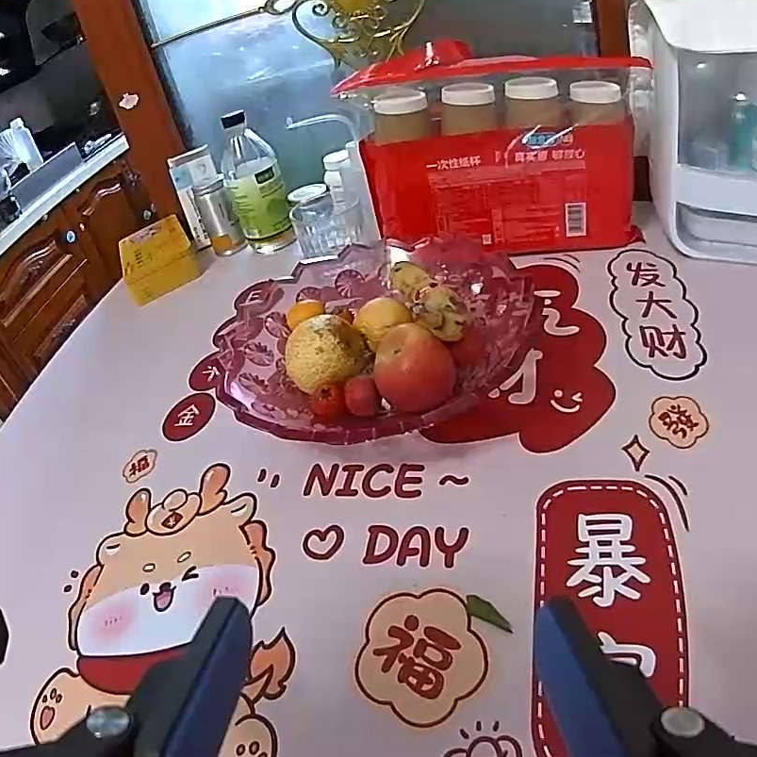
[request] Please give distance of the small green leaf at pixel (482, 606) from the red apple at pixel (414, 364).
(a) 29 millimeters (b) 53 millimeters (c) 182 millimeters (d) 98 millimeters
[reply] c
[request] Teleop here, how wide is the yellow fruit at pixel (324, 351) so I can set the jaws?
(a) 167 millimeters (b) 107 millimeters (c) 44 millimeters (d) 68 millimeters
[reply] d
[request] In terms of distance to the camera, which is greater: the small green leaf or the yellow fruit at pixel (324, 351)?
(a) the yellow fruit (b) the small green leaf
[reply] a
